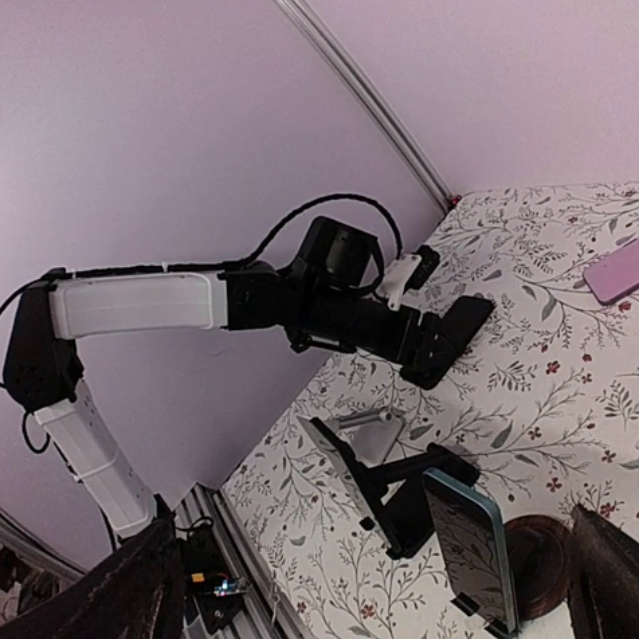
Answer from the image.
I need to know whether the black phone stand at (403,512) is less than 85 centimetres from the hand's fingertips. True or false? True.
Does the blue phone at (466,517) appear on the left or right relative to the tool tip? Right, that's it.
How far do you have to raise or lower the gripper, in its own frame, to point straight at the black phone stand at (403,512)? You'd move 29 centimetres down.
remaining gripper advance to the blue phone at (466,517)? About 12 centimetres.
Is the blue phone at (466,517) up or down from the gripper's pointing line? Shift down.
